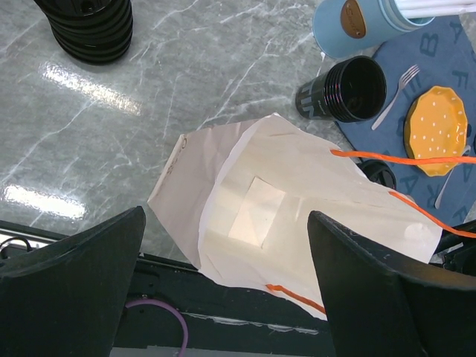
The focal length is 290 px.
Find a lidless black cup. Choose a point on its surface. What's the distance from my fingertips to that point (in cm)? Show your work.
Where the fingertips would meet: pixel (225, 215), depth ≈ 14.9 cm
Lidless black cup: pixel (349, 94), depth ≈ 46.5 cm
Forward = object depth − fingertip depth = 46.5 − 14.9 = 31.6 cm
Right of the fingertips ≈ 18.7 cm
Down from the fingertips ≈ -15.5 cm
Straight-line distance = √(forward² + right² + down²) = √(31.6² + 18.7² + (-15.5)²) = 39.9 cm
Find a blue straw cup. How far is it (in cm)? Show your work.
Location: (347, 26)
Edges: (313, 29), (418, 29)
Size in pixels = 418 − 313 = 105 px
Real size ≈ 16.4 cm
Distance from the camera = focal length × real size ÷ size in pixels = 290 × 16.4 ÷ 105 = 45.3 cm
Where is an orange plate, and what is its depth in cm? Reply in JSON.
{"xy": [436, 120], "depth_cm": 64.5}
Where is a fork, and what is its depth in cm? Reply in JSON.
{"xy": [405, 78], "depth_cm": 59.8}
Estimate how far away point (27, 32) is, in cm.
34.9
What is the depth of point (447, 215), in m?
0.706
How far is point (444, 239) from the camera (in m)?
0.461
